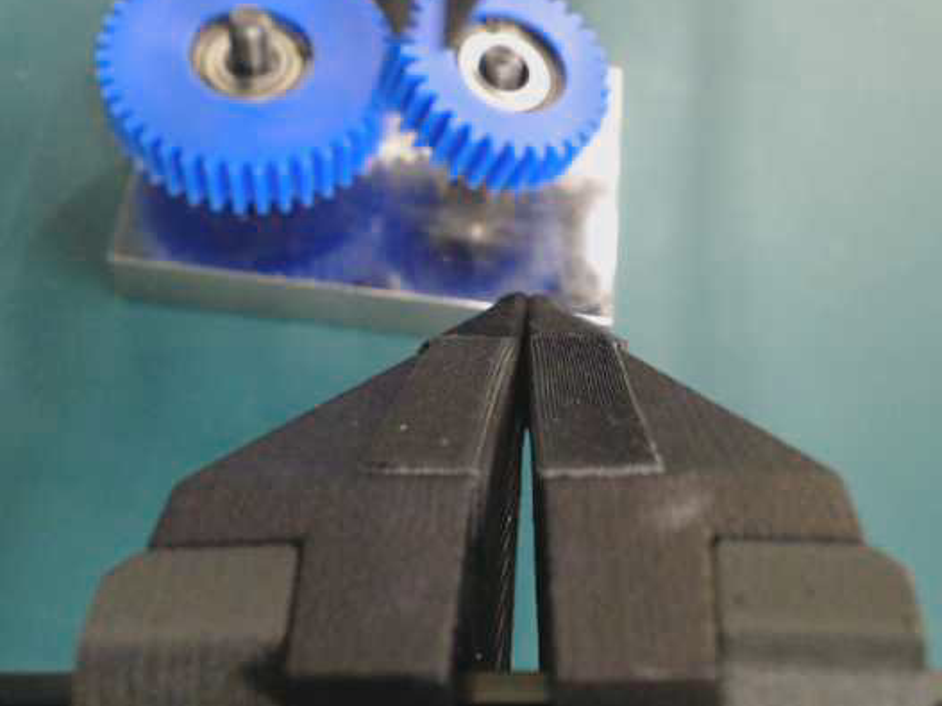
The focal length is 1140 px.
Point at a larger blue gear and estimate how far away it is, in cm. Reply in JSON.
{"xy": [233, 154], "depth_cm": 28.4}
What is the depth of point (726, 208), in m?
0.385
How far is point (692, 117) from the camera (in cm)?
40.3
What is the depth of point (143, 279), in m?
0.325
